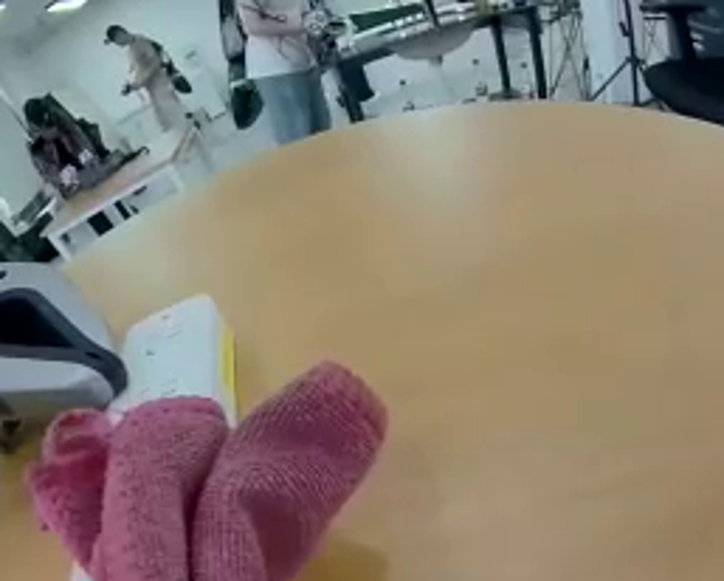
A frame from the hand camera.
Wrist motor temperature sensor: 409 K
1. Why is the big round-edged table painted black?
It isn't black; it's light wood-coloured.
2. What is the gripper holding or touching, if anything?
It seems to be touching soft pink fabric, though the gripper itself is hard to make out.
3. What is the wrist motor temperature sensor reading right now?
409 K
4. Quick one: depth of the spot @ 170,353 (centimetres)? Round it. Reply in plain English.
Roughly 19 cm.
5. distance camera pixel 559,413
Use centimetres. Round it. Reply in plain English.
It's 16 cm away.
6. Please tell me the depth of pixel 367,286 as seen from the camera. Use centimetres. Round it. Reply in plain English.
It's roughly 24 cm from the lens.
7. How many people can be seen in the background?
Three people
